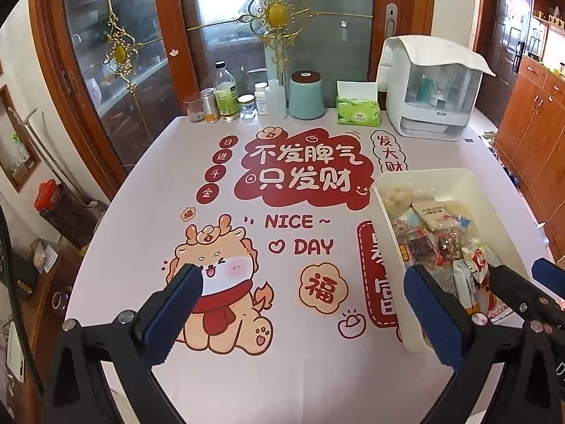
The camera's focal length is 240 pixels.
<question>How wide must the gripper open to fit around the teal canister?</question>
<answer>99 mm</answer>
<question>I'd like to know the distance between the green tissue box at 359,109 and the teal canister at 307,96.</question>
<answer>157 mm</answer>
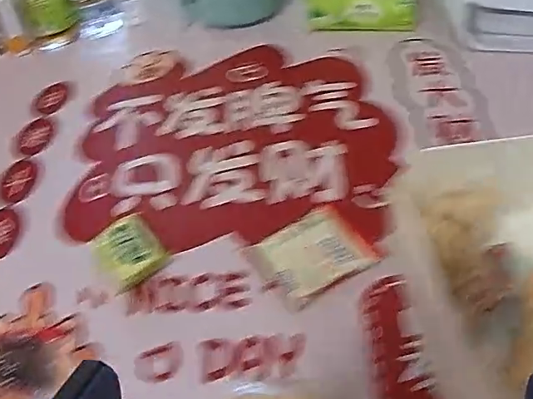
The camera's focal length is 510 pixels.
<question>How wide must the gripper open to fit around the cream pack at 317,257?</question>
<answer>73 mm</answer>
<question>I'd like to know the distance between the small green pack at 130,248 and the cream pack at 317,257.</question>
<answer>146 mm</answer>
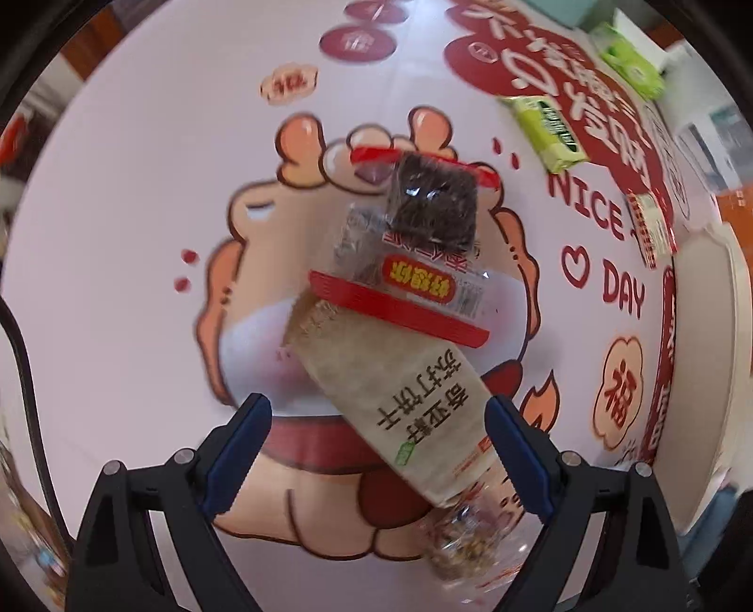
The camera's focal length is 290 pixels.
<question>How wide must the gripper open to fit around the beige cracker packet at 400,390?</question>
<answer>53 mm</answer>
<question>I'd like to know the distance between the green packet at 548,134 and the beige cracker packet at 400,390.</question>
<answer>182 mm</answer>
